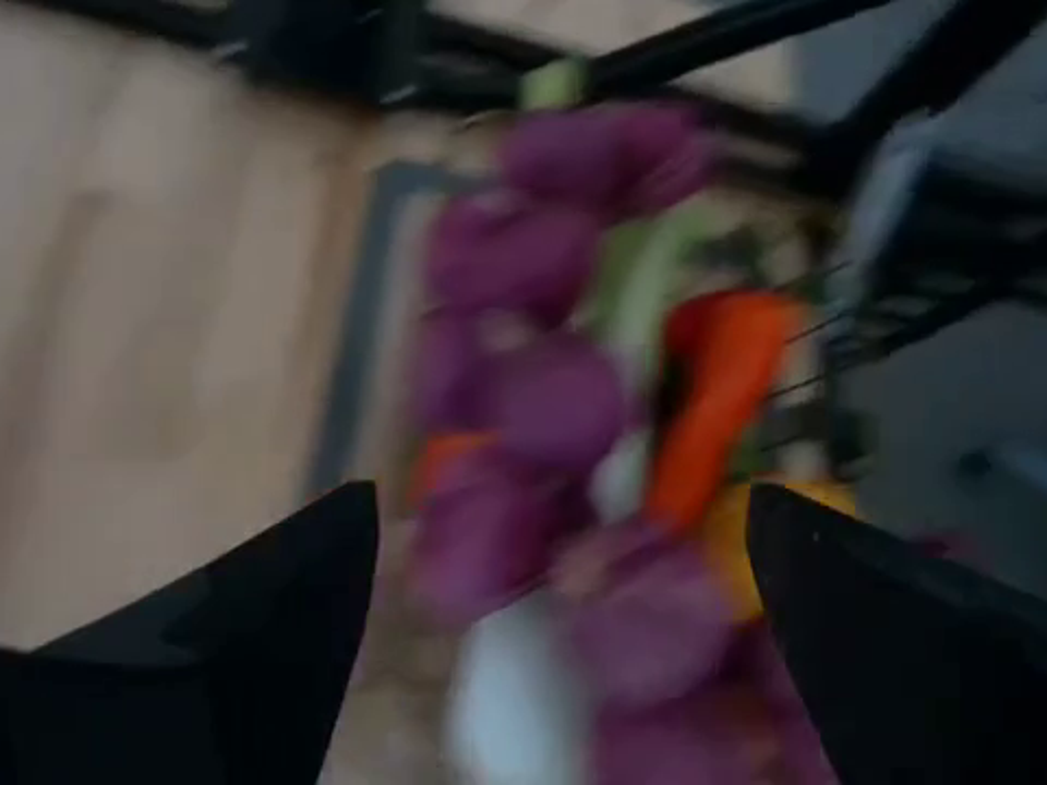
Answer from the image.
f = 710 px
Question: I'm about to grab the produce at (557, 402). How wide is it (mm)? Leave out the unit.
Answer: 41

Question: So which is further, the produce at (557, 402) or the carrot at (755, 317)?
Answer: carrot

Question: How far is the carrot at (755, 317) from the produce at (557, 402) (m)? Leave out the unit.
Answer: 0.170

